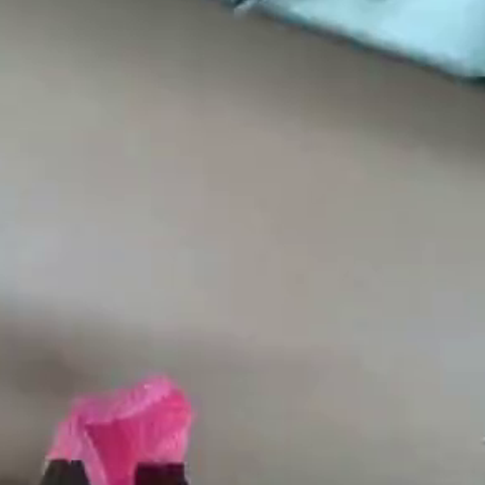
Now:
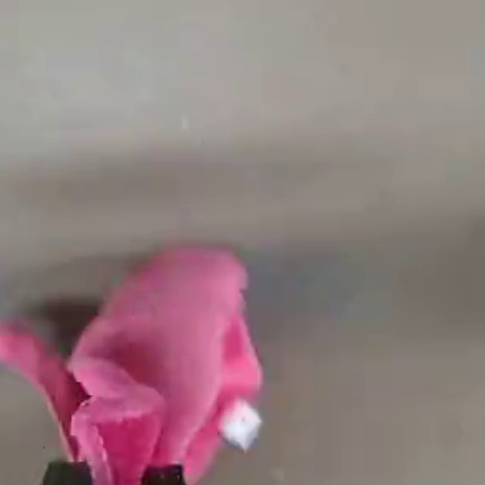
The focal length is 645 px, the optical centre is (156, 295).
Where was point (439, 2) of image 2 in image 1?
[329, 304]
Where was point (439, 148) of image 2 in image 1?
[303, 469]
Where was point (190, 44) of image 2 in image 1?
[33, 268]
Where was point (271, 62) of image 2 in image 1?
[127, 317]
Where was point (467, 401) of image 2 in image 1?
out of view
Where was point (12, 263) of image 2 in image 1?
out of view
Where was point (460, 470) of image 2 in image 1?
out of view
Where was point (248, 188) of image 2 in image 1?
hidden
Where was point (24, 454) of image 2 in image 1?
out of view
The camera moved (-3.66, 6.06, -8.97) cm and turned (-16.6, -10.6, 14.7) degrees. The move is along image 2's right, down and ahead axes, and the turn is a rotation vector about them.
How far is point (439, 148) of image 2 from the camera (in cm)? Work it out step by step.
In image 1: (303, 469)
Lens distortion: small
Corrected for the turn = (303, 469) rotated by (16.6, 10.6, -14.7) degrees = (447, 225)
Parallax in y = 225 − 148 = 77 px
Pixels from centre = 225 − 295 = -70 px
Depth = (focal length × move down − pixels from centre × move ahead) ÷ parallax = (645 × 6.06 − (-70) × (-8.97)) ÷ 77 = (3908.7 − 627.9) ÷ 77 = 3280.8 ÷ 77 = 42.6 cm
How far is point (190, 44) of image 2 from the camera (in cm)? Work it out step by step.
In image 1: (33, 268)
Lens distortion: small
Corrected for the turn = (33, 268) rotated by (16.6, 10.6, -14.7) degrees = (123, 96)
Parallax in x = 123 − 190 = -67 px
Pixels from centre = 123 − 156 = -33 px
Depth = (focal length × move right − pixels from centre × move ahead) ÷ parallax = (645 × (-3.66) − (-33) × (-8.97)) ÷ (-67) = (-2360.7 − 296.01) ÷ (-67) = -2656.71 ÷ (-67) = 39.7 cm
